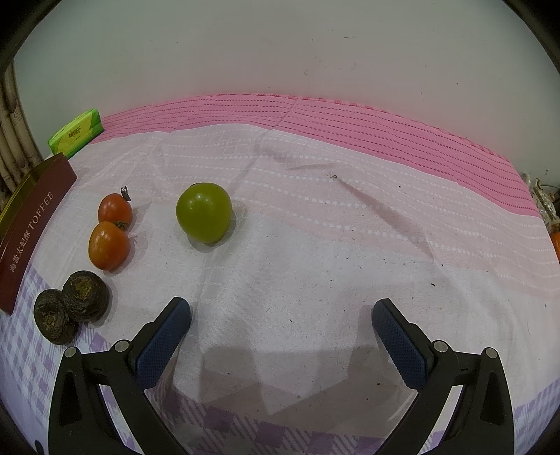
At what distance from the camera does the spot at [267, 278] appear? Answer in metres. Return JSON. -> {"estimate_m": 0.121}
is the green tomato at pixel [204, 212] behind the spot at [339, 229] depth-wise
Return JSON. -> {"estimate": false}
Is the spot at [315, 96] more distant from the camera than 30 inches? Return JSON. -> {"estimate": false}
